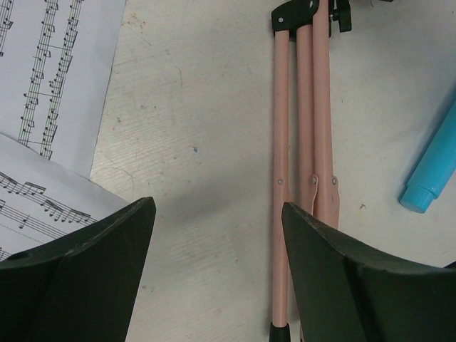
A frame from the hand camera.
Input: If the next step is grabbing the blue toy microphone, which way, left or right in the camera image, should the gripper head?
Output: Right.
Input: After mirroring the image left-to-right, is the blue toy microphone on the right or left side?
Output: Left.
